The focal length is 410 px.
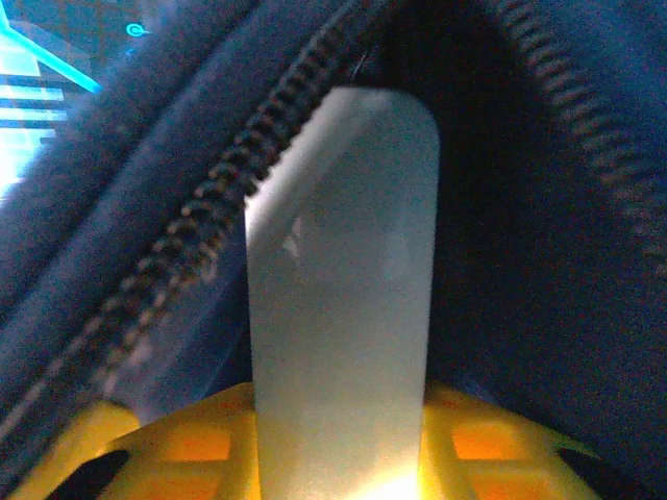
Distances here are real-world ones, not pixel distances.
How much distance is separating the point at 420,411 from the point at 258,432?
29 millimetres

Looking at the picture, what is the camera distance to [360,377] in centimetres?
6.9

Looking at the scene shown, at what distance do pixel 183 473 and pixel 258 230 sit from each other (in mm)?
37

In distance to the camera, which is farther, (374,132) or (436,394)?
(436,394)

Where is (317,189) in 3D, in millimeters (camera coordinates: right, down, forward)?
(-3, -10, 62)

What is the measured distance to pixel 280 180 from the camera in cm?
6.2

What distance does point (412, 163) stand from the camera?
64 mm

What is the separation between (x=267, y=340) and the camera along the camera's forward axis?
67mm

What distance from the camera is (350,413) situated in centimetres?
6.9

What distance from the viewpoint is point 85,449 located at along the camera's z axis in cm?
8.7

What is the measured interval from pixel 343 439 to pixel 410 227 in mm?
38

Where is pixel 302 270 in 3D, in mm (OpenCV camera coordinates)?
(-5, 3, 64)

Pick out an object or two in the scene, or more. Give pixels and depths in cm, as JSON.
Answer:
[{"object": "pale strip", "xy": [344, 260], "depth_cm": 6.4}]

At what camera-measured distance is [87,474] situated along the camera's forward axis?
5.7cm

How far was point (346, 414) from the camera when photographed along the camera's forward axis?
0.07 m
